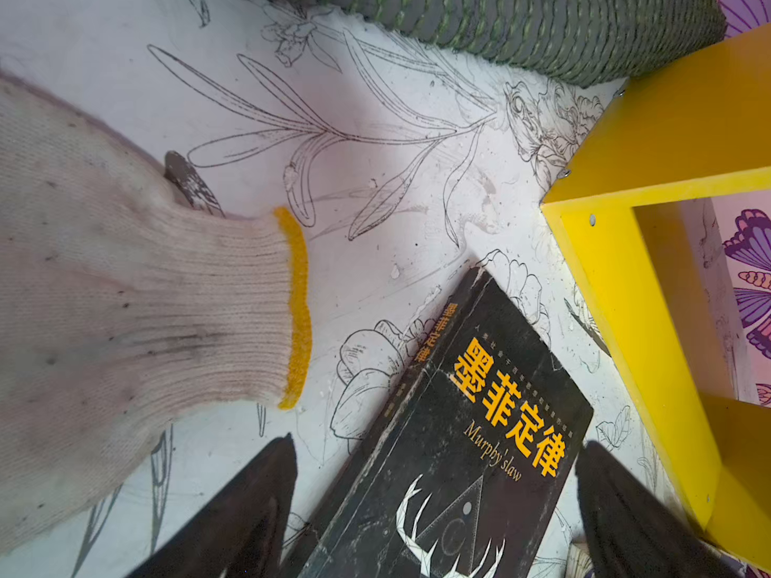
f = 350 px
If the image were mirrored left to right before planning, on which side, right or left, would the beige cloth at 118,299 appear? Right
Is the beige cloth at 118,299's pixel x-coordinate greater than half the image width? No
